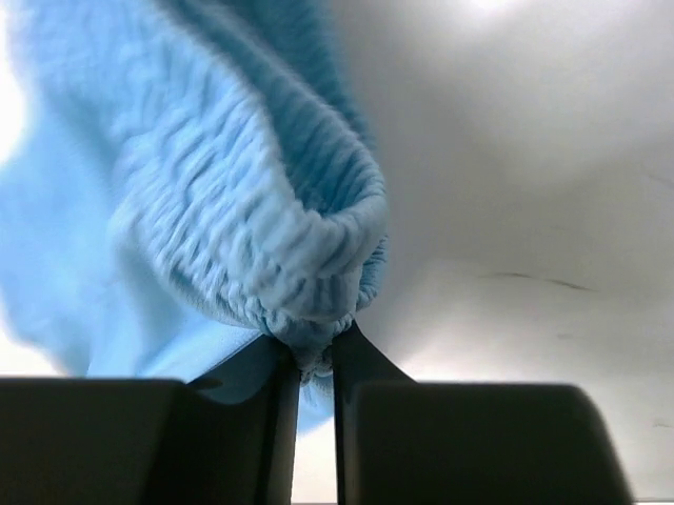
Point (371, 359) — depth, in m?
0.089 m
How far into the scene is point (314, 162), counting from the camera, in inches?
5.4 in
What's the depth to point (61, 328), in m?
0.254 m
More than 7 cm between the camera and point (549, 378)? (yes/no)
Yes
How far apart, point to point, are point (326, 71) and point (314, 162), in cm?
3.0 cm
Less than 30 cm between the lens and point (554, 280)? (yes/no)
Yes
